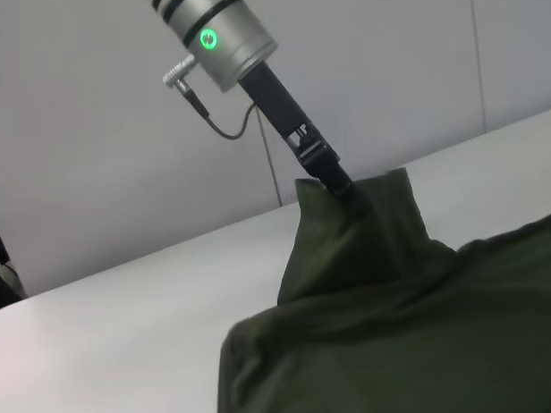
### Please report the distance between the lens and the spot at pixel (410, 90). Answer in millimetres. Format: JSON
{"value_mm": 874}

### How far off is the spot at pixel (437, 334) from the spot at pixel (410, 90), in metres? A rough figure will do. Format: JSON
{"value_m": 0.53}

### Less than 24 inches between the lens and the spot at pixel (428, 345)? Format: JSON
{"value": true}

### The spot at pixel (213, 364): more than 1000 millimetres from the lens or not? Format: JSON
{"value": false}

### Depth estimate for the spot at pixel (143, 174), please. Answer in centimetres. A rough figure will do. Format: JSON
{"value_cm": 80}

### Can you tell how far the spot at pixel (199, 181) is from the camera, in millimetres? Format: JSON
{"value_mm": 822}

